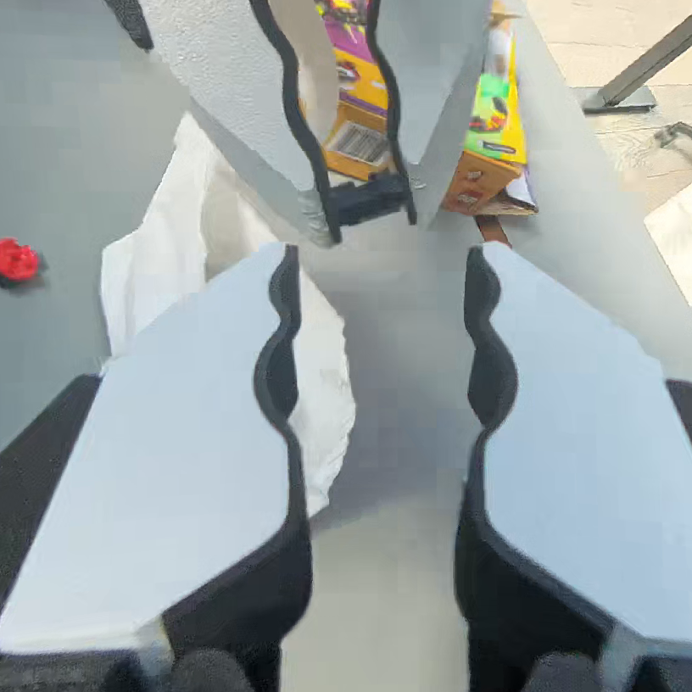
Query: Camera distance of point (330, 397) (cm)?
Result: Approximately 21.4 centimeters.
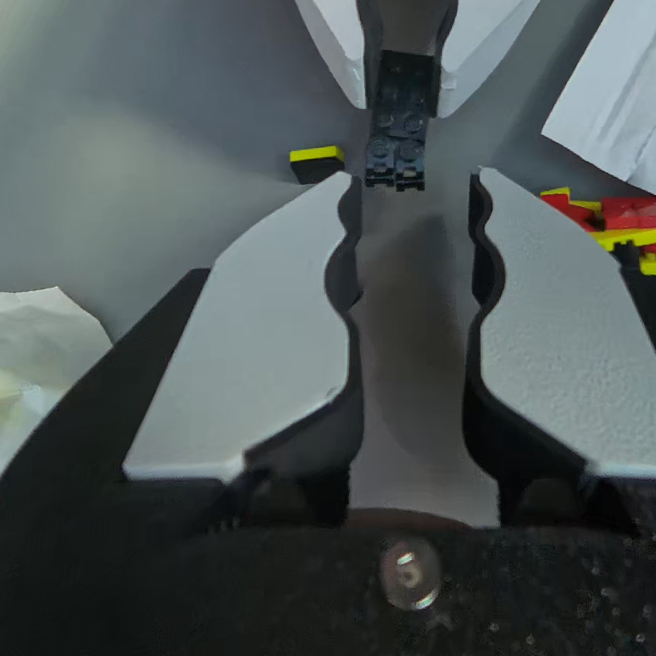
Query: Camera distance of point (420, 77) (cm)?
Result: Approximately 13.1 centimeters.
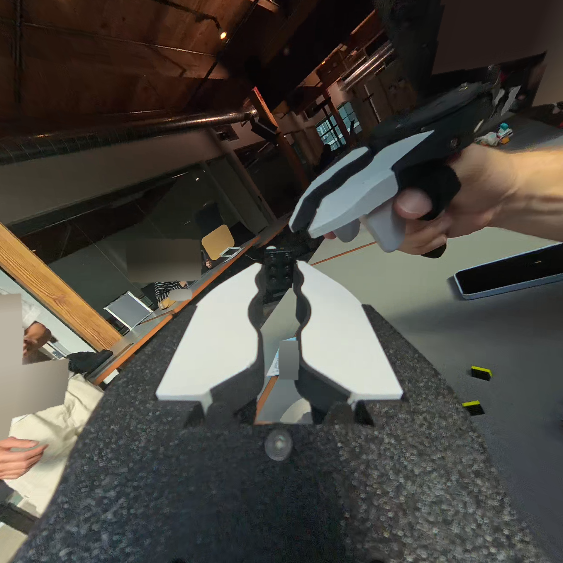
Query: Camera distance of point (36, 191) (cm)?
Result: Approximately 296.2 centimeters.
